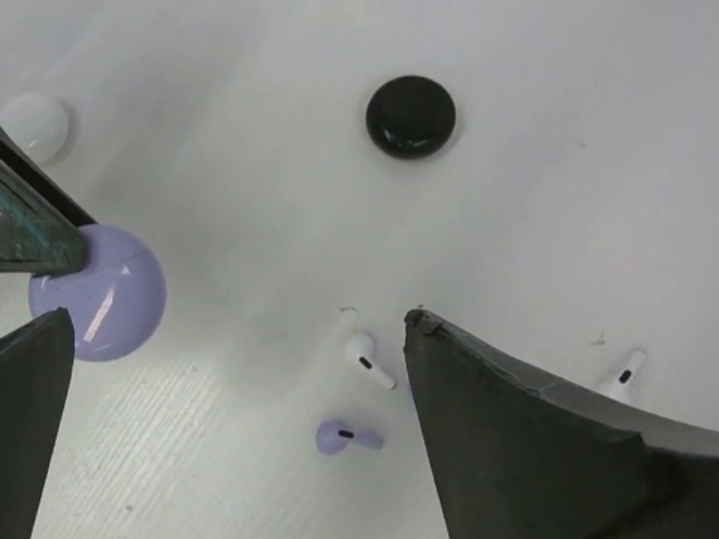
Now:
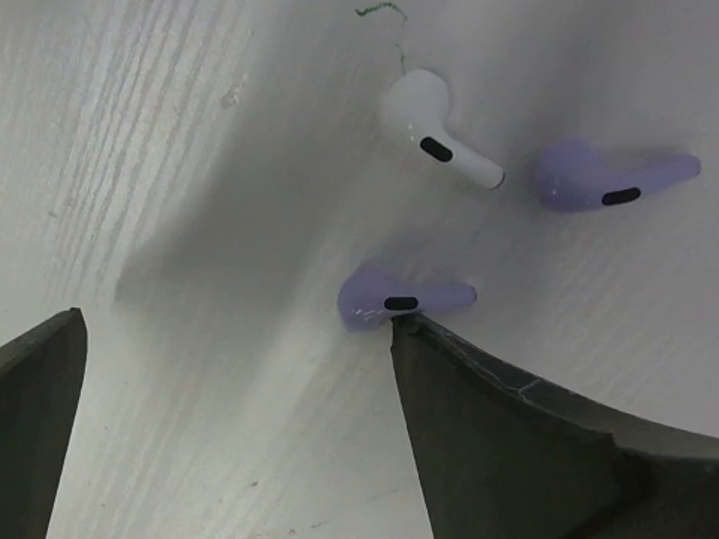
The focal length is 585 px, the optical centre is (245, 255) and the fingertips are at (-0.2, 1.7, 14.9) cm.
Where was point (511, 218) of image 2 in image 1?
[401, 407]
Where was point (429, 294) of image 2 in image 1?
[360, 434]
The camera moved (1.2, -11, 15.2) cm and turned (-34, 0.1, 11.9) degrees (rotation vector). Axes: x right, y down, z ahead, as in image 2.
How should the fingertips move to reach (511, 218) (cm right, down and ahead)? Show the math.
In image 1: (401, 407)
Lens distortion: small
Corrected for the turn = (401, 407) rotated by (34, -0.1, -11.9) degrees = (398, 13)
Shift in y = 13 - 218 = -205 px
Pixels from centre = 13 - 255 = -242 px
Depth = (focal length * move down - pixels from centre * move ahead) / shift = (585 * (-11) - (-242) * 15.2) / (-205) = (-6435 - (-3678.4)) / (-205) = -2756.6 / (-205) = 13.4 cm
Right of the camera = (x - centre x) * depth / focal length = (511 - 245) * 13.4 / 585 = 6.1 cm
Down from the camera = (y - centre y) * depth / focal length = (218 - 255) * 13.4 / 585 = -0.8 cm
From the fingertips = (right, down, depth) - fingertips = (6.1, -0.8, 13.4) - (-0.2, 1.7, 14.9) = (6.3, -2.5, -1.5) cm
Would the fingertips close on that exact spot? no
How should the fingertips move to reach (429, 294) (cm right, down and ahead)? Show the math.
In image 1: (360, 434)
Lens distortion: small
Corrected for the turn = (360, 434) rotated by (34, -0.1, -11.9) degrees = (358, 50)
Shift in y = 50 - 294 = -244 px
Pixels from centre = 50 - 255 = -205 px
Depth = (focal length * move down - pixels from centre * move ahead) / shift = (585 * (-11) - (-205) * 15.2) / (-244) = (-6435 - (-3116)) / (-244) = -3319 / (-244) = 13.6 cm
Right of the camera = (x - centre x) * depth / focal length = (429 - 245) * 13.6 / 585 = 4.3 cm
Down from the camera = (y - centre y) * depth / focal length = (294 - 255) * 13.6 / 585 = 0.9 cm
From the fingertips = (right, down, depth) - fingertips = (4.3, 0.9, 13.6) - (-0.2, 1.7, 14.9) = (4.5, -0.8, -1.3) cm
Would the fingertips close on that exact spot? maybe
